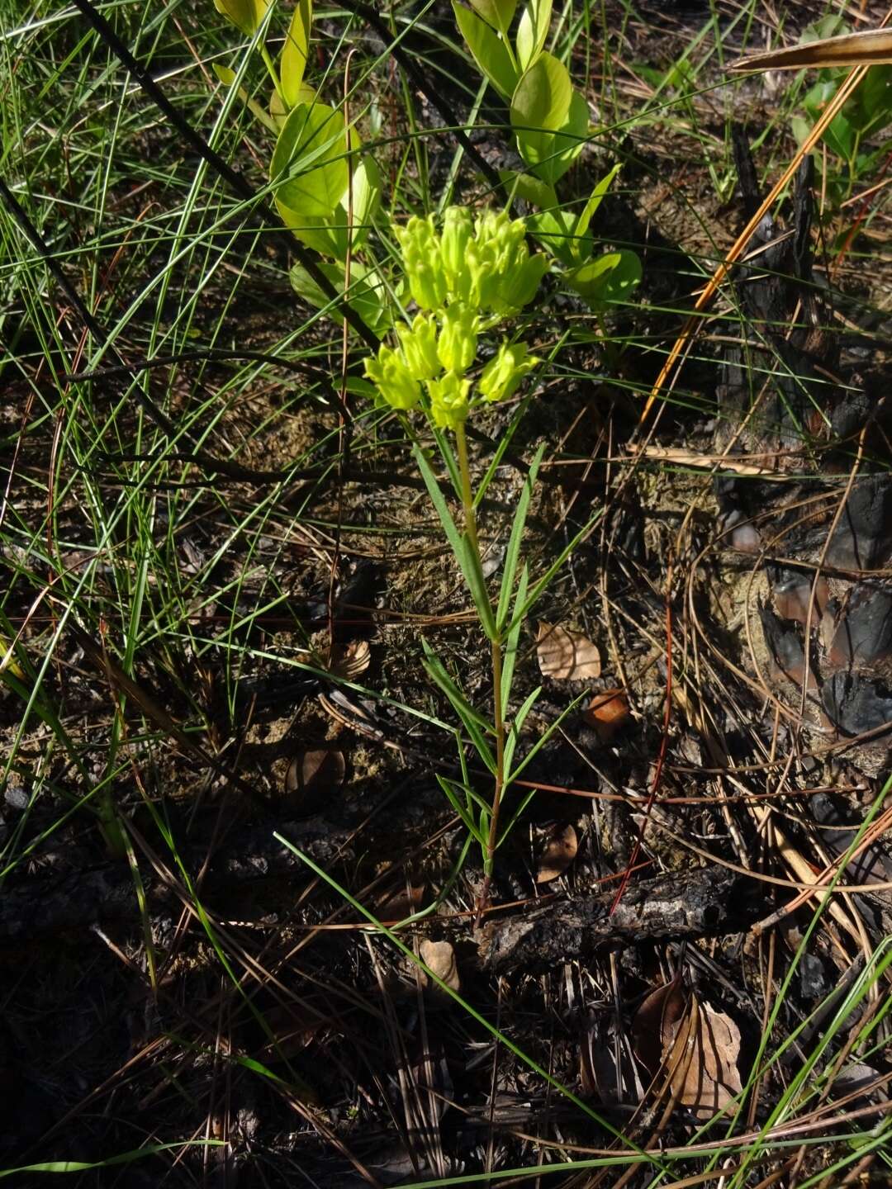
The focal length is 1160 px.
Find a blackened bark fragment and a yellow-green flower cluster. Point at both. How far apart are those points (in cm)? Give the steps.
Blackened bark fragment: at (629, 919), depth ≈ 45.9 cm
Yellow-green flower cluster: at (458, 312), depth ≈ 35.2 cm
Gap in the image plane ≈ 22.6 cm
Depth gap = 45.9 - 35.2 = 10.7 cm
Total distance = sqrt(gap in the image plane^2 + depth gap^2) = sqrt(22.6^2 + 10.7^2) = 25.0 cm
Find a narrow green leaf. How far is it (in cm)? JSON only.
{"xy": [518, 540], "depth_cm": 40.0}
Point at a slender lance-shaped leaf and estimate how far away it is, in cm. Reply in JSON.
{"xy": [458, 547], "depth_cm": 38.7}
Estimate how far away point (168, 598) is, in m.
0.529
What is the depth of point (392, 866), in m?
0.487
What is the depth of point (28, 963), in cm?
46.6
